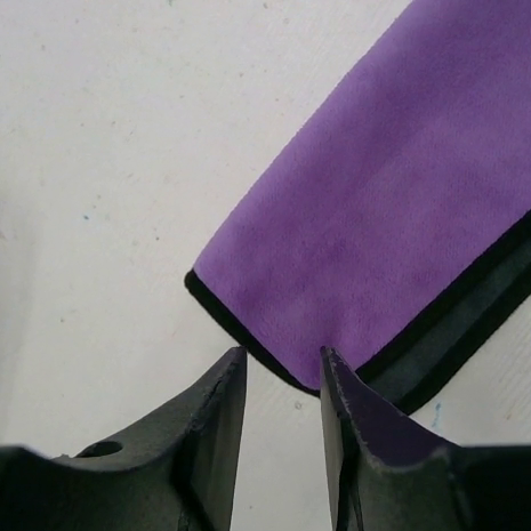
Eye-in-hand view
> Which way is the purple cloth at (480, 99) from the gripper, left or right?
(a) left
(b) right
b
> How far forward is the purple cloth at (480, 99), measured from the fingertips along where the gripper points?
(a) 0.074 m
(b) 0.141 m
b
